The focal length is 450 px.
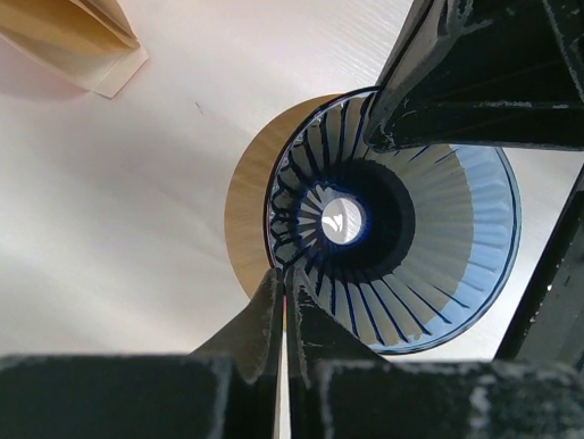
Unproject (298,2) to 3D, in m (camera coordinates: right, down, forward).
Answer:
(0.005, -0.173, 0.355)

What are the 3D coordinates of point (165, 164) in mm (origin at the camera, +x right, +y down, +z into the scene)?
(-95, -41, 332)

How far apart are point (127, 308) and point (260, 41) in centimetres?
22.7

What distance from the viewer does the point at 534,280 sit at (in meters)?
0.383

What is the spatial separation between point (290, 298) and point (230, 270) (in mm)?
229

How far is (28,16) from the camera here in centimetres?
26.7

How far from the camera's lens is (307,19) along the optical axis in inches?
14.01

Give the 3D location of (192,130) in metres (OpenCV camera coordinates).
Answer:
(-0.075, -0.068, 0.337)

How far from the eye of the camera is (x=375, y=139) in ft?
0.563

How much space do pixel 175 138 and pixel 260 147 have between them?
0.148 meters

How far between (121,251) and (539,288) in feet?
1.139

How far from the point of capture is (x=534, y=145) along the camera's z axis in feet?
0.449

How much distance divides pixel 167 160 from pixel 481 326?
11.35 inches

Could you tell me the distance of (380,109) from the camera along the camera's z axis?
0.514 feet

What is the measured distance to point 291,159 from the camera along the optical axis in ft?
0.592

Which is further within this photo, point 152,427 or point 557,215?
point 557,215

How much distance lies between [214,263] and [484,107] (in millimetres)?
238

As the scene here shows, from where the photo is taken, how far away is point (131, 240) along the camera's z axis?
12.83 inches

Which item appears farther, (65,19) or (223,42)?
(223,42)

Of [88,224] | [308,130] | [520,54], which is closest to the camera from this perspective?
[520,54]

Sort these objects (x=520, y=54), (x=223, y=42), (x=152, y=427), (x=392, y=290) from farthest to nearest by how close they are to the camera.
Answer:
(x=223, y=42) > (x=392, y=290) > (x=520, y=54) > (x=152, y=427)

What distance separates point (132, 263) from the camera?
32.5 centimetres

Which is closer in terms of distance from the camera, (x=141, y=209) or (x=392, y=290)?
(x=392, y=290)
